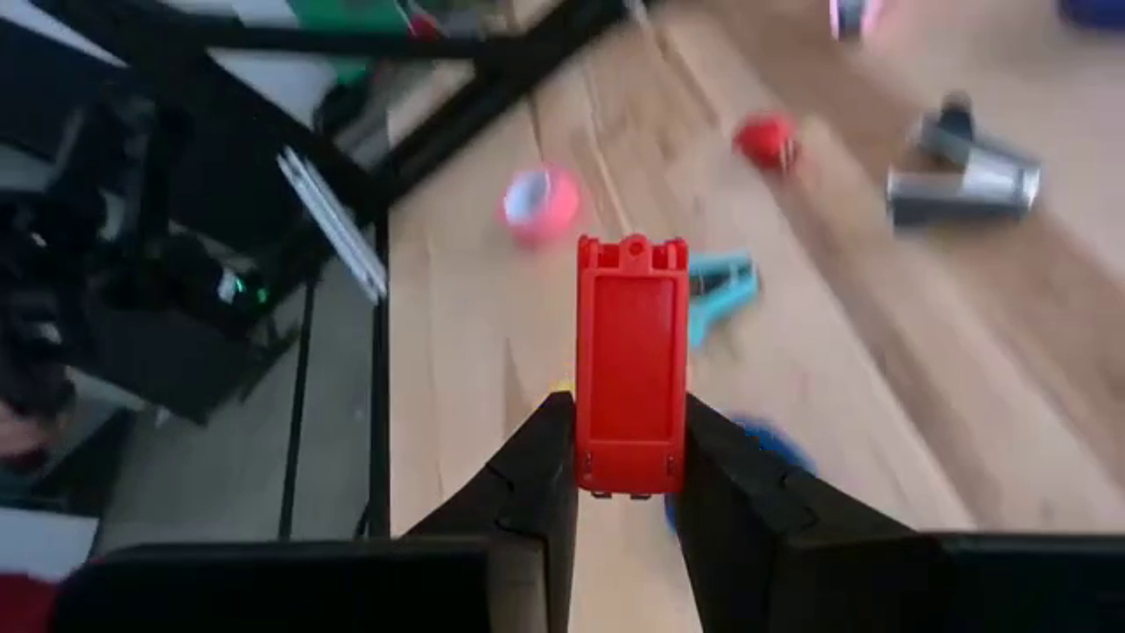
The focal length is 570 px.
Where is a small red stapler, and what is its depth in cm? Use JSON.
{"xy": [631, 359], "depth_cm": 8.9}
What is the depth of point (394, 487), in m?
0.404
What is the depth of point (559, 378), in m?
0.354
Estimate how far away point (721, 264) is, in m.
0.306
